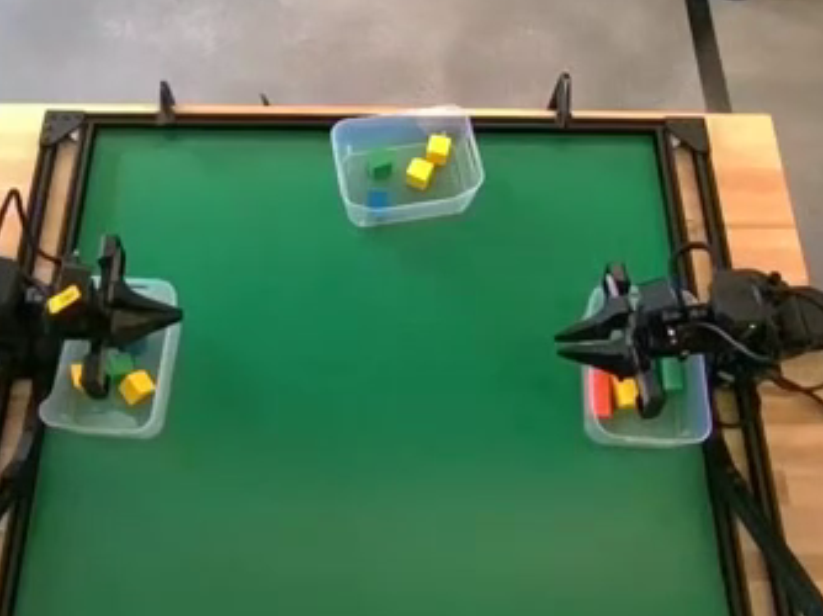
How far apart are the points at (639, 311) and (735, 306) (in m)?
0.110
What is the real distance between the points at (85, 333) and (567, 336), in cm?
53.7
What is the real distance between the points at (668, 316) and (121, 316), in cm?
57.8
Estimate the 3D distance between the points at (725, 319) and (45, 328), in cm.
71.4
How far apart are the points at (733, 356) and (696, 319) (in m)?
0.098
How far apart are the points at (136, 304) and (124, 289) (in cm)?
2.1
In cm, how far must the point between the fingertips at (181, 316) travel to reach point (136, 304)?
5.0
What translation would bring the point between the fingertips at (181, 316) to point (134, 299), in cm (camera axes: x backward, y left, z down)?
1.1, 5.0, -2.0
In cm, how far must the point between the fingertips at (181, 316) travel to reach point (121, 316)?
6.5
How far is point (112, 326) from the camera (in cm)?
84.7
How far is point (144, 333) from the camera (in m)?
0.881
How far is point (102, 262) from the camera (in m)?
0.880
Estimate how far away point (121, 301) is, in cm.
86.2
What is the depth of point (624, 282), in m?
0.895
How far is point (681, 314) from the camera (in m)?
0.865
